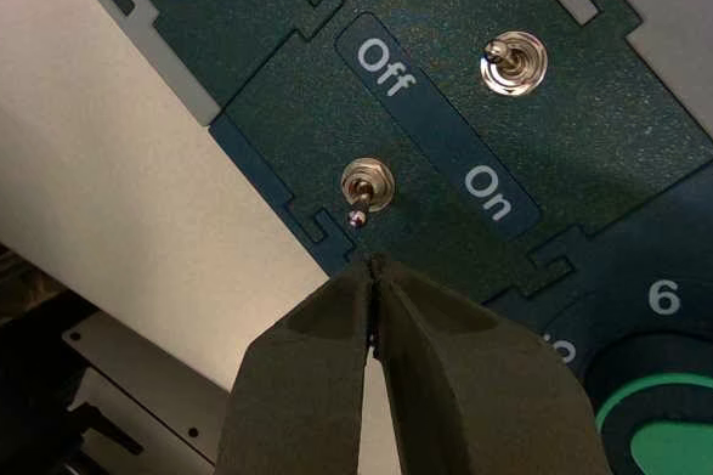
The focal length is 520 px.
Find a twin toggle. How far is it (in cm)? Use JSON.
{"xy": [510, 63], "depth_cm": 14.0}
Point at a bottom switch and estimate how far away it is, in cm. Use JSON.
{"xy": [366, 188], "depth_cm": 16.3}
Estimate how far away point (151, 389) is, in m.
0.461
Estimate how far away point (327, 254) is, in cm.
17.5
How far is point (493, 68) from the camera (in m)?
0.142
